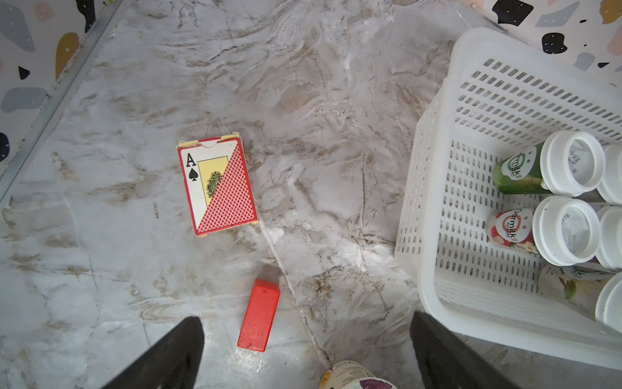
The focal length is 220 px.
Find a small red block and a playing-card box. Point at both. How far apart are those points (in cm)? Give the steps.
Small red block: pixel (266, 292), depth ≈ 21.9 cm
Playing-card box: pixel (219, 191), depth ≈ 22.9 cm
Gap in the image plane ≈ 10.9 cm
Depth gap = 22.9 - 21.9 = 1.0 cm
Straight-line distance = √(gap in the image plane² + depth gap²) = √(10.9² + 1.0²) = 10.9 cm
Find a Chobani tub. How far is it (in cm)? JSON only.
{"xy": [346, 376], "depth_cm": 21.9}
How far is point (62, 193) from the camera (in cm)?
22.0
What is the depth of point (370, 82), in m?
0.30
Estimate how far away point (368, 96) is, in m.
0.29
